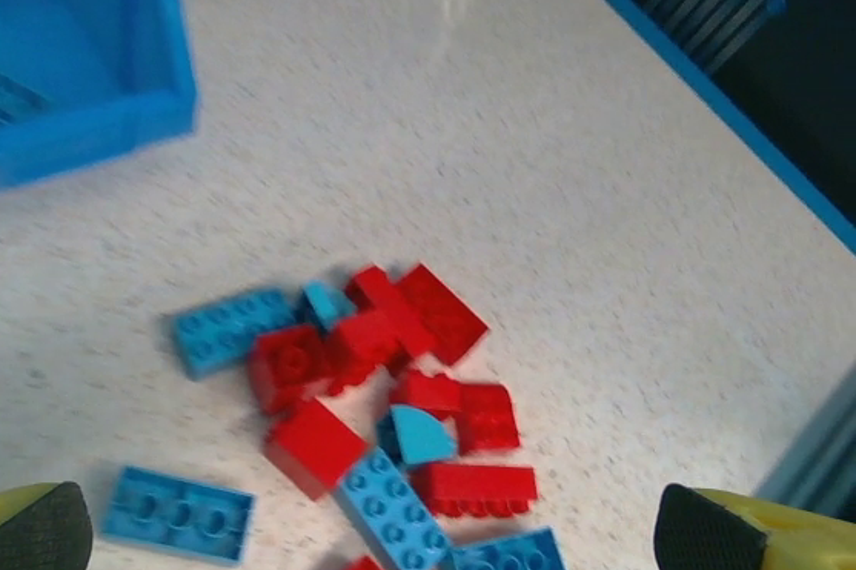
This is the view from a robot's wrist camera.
**How wide is the light blue brick located at (x=403, y=535) where the fingers would close on it? Give it in cm. Round it.**
3 cm

**The length of the light blue brick located at (x=403, y=535) is what? Give it in cm. Round it.**
6 cm

**The blue bin located at (x=31, y=56) or the light blue brick located at (x=403, y=535): which one is farther away from the camera?**
The blue bin

**the depth at the blue lego located at (x=160, y=512)? Give it in cm. Round it.**
27 cm

